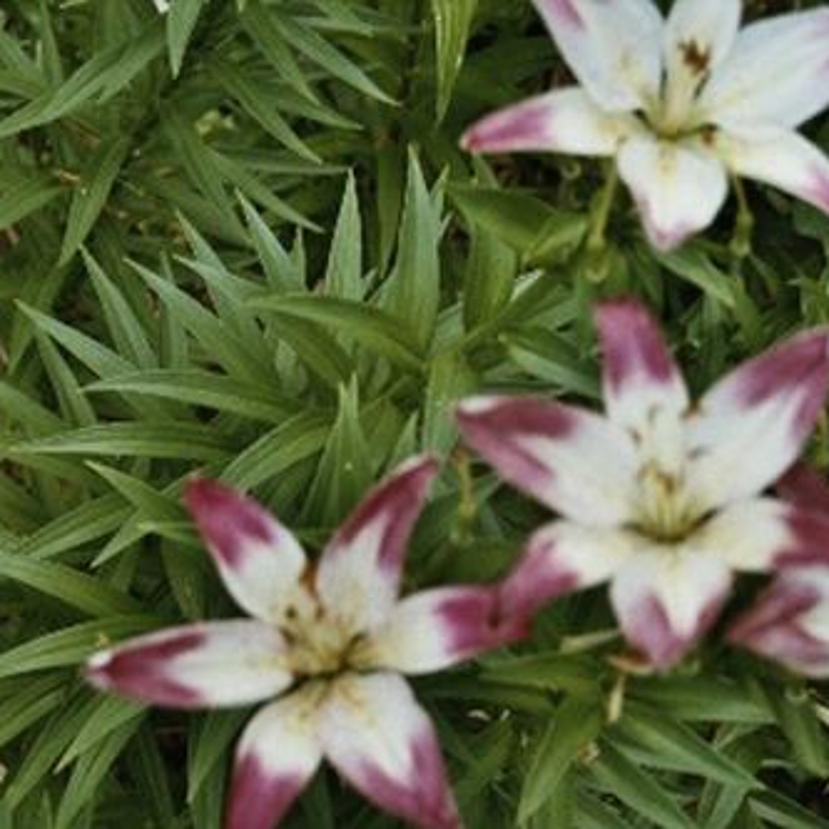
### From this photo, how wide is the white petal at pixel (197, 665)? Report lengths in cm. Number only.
3

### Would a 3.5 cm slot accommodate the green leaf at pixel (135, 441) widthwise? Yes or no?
yes

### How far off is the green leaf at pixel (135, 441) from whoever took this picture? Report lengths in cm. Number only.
152

